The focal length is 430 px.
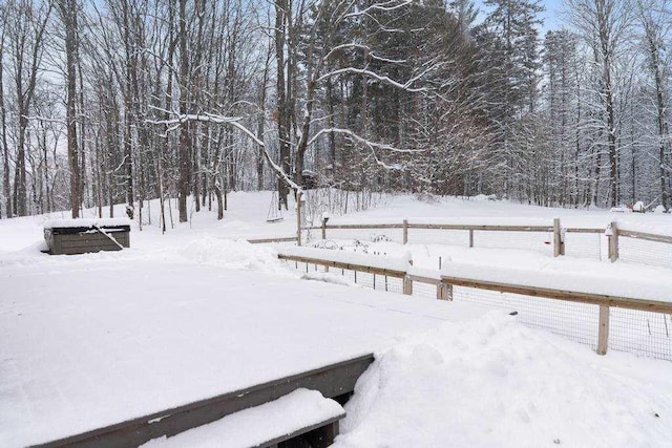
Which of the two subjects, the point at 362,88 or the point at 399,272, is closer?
the point at 399,272

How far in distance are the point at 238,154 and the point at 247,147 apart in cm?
173

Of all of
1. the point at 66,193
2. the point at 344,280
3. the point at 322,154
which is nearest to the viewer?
the point at 344,280

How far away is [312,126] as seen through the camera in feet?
97.8

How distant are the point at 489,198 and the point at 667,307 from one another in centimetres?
2166

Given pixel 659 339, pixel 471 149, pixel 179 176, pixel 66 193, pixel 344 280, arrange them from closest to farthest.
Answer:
pixel 659 339
pixel 344 280
pixel 179 176
pixel 471 149
pixel 66 193

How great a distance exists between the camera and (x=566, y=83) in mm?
29266

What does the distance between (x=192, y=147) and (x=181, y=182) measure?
2.88 metres

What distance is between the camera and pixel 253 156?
36438mm

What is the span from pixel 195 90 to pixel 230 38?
434cm

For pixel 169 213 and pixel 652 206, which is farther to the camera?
pixel 652 206

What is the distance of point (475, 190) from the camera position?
28625mm

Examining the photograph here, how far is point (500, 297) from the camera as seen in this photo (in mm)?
5660

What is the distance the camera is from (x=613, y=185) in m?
20.2

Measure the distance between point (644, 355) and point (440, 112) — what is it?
1860 cm

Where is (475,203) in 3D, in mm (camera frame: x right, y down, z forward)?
(6934, -1047, 21203)

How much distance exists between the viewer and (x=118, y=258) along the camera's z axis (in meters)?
7.43

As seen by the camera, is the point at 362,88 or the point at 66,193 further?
the point at 66,193

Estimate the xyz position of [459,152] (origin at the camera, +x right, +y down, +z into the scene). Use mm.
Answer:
(6013, -3480, 20734)

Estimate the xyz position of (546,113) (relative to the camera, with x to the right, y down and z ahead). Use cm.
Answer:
(1526, -799, 3084)

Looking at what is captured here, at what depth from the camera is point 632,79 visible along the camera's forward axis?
74.1ft

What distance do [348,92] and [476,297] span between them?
21.5 meters

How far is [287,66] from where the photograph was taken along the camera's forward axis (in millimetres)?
19109
